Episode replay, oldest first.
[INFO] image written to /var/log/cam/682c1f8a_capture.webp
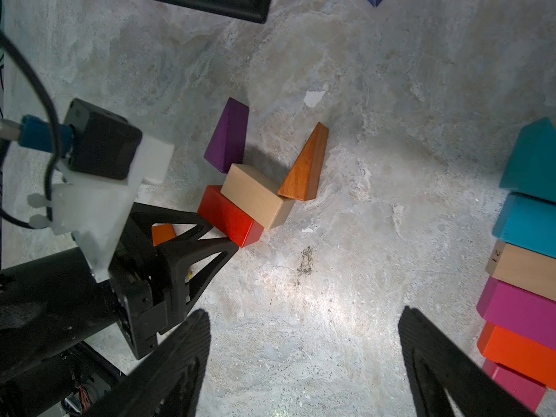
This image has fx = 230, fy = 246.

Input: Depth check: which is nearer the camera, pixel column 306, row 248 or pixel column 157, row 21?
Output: Pixel column 306, row 248
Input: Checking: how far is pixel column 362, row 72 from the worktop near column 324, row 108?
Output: Approx. 4.1 centimeters
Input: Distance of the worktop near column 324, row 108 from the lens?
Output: Approx. 20.2 centimeters
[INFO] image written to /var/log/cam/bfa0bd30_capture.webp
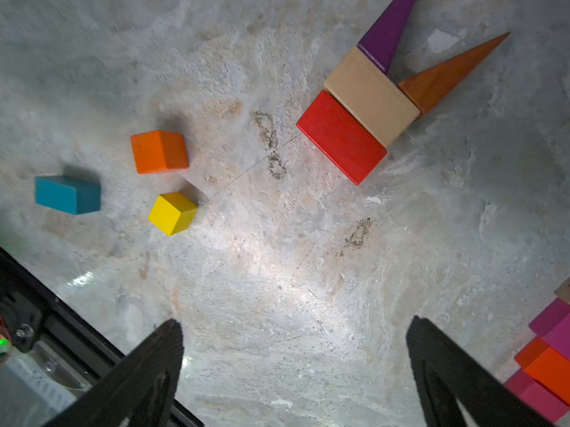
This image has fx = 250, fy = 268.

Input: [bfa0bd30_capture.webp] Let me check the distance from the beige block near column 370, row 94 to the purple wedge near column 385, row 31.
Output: Approx. 3.8 centimeters
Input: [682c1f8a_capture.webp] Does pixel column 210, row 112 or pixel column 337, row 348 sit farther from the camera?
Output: Pixel column 210, row 112
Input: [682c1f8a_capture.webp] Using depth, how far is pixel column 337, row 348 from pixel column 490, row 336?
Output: Approx. 11.6 centimeters
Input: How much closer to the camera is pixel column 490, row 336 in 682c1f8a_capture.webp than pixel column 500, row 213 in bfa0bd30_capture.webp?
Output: 2.7 centimeters
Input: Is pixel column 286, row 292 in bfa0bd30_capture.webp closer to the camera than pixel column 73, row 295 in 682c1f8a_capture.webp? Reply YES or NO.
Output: NO
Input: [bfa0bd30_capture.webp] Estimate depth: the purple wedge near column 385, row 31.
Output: Approx. 15.7 centimeters
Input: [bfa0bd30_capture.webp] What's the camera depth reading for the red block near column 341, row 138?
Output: Approx. 16.6 centimeters
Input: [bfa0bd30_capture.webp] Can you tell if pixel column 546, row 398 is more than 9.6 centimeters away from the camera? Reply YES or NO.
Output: YES
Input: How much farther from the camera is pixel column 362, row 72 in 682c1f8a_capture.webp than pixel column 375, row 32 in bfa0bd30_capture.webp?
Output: 2.9 centimeters
